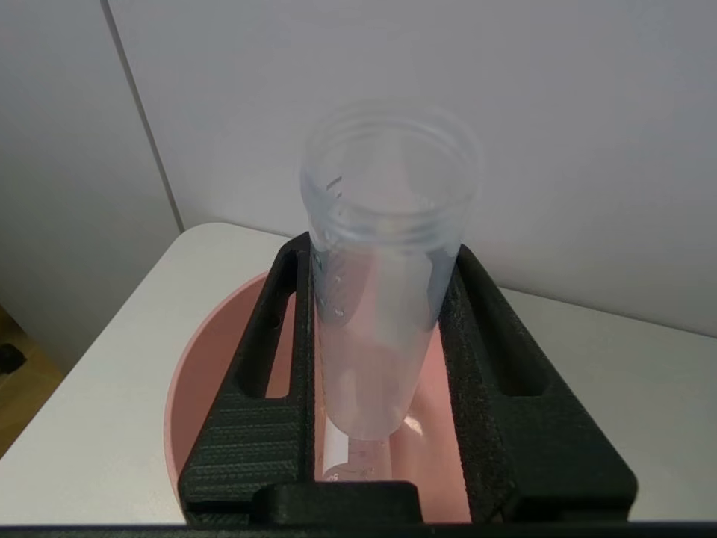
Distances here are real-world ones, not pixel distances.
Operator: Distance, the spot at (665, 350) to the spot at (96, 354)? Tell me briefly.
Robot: Best guess: 13.6 in.
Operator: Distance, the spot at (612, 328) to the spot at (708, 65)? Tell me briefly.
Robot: Best guess: 6.2 in.
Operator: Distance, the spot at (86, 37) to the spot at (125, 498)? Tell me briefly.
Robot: Best guess: 10.1 in.
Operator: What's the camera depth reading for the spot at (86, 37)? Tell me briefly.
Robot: Somewhere near 10.7 in.
